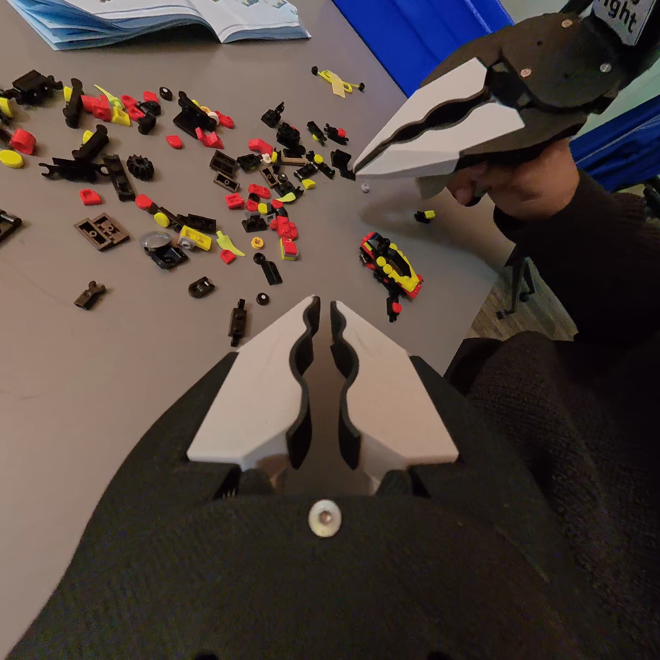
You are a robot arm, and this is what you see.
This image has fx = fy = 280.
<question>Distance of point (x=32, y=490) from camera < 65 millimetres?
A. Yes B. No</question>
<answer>B.</answer>
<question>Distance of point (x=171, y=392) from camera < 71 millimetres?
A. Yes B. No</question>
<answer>B.</answer>
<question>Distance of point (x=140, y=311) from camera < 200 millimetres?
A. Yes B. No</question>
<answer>A.</answer>
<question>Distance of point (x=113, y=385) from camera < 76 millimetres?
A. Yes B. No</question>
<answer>B.</answer>
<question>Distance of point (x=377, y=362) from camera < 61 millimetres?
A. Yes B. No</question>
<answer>B.</answer>
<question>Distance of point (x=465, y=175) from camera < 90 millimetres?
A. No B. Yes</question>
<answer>A.</answer>
